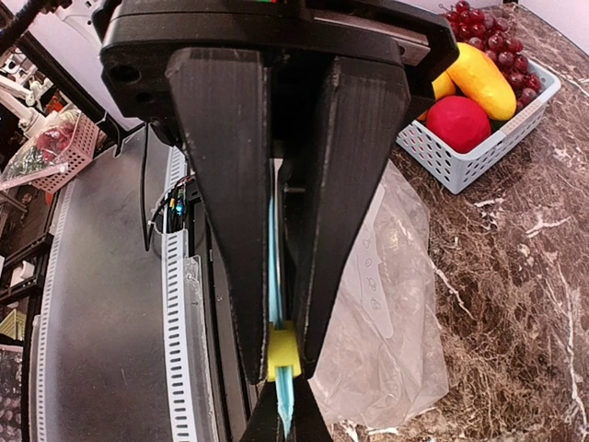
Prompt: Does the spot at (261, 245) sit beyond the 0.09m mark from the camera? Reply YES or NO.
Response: NO

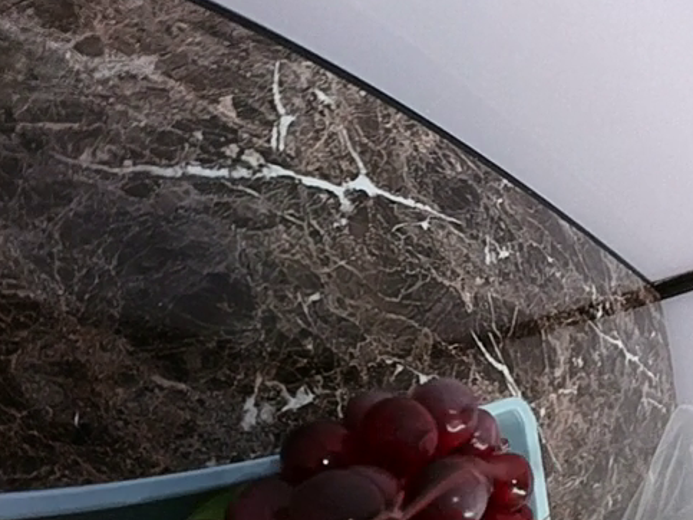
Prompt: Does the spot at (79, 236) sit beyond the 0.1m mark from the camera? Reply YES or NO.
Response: YES

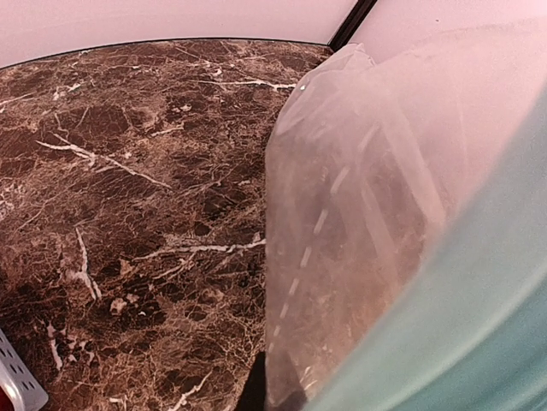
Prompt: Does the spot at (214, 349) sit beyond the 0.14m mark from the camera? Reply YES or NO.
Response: YES

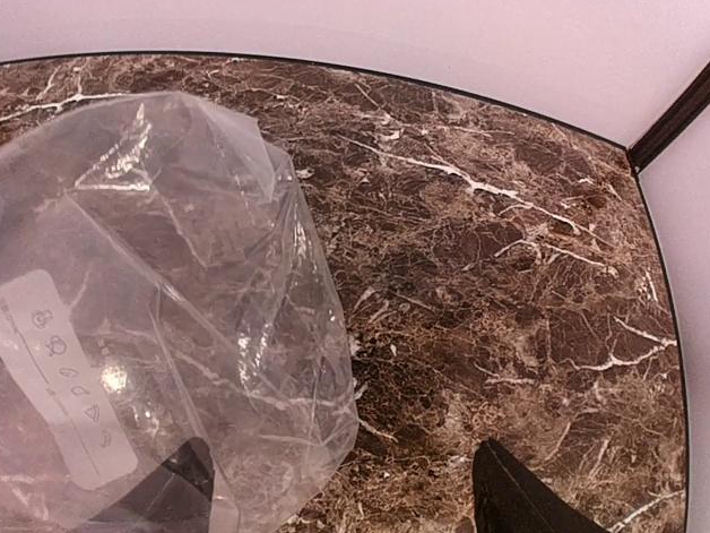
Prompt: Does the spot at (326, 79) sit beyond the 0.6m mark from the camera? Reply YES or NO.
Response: NO

